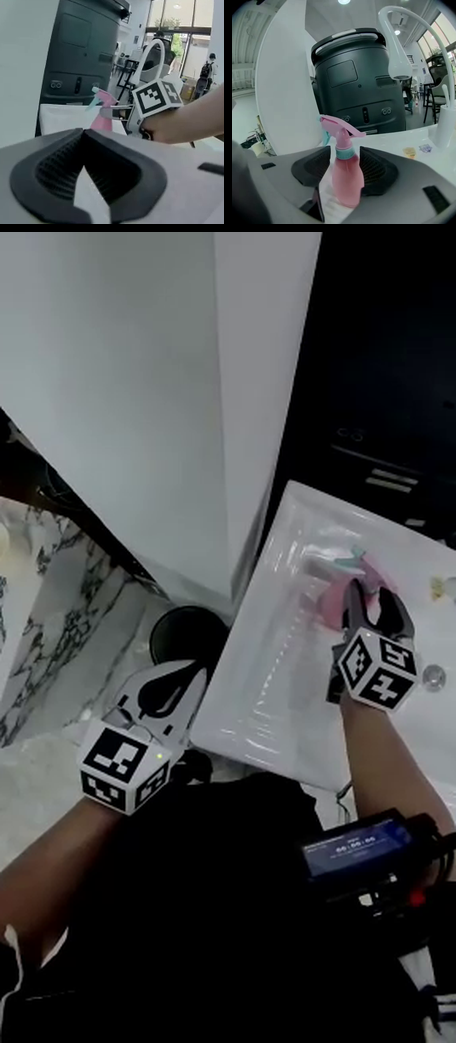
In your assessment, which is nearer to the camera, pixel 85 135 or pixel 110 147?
pixel 110 147

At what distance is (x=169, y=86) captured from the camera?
0.28 meters

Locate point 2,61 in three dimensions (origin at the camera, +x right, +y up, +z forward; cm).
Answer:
(-16.6, 6.6, 14.0)

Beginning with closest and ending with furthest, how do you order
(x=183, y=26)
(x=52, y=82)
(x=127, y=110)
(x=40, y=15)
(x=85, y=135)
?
(x=85, y=135)
(x=40, y=15)
(x=127, y=110)
(x=52, y=82)
(x=183, y=26)

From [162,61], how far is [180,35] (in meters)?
5.52

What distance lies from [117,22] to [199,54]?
509.9 cm

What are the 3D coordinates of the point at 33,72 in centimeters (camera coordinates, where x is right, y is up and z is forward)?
(-12.9, 5.9, 17.9)

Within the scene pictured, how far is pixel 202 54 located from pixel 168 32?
173.6cm

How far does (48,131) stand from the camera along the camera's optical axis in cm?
34.2

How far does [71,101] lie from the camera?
617 mm

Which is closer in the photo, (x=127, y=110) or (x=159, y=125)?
(x=159, y=125)

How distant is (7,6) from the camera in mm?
98

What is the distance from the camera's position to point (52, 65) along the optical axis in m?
0.46

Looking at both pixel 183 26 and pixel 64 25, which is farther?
pixel 183 26

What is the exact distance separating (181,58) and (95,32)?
5.38 meters

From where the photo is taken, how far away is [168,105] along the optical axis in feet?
0.81

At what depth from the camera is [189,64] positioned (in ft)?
14.94

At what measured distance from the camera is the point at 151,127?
10.90 inches

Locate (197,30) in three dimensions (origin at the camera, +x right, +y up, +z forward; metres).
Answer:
(3.414, 2.746, 3.931)

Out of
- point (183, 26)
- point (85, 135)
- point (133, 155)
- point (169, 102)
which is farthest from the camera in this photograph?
point (183, 26)

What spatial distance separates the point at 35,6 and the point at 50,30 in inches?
1.80

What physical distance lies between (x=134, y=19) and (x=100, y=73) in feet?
21.66

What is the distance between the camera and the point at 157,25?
503.8 cm
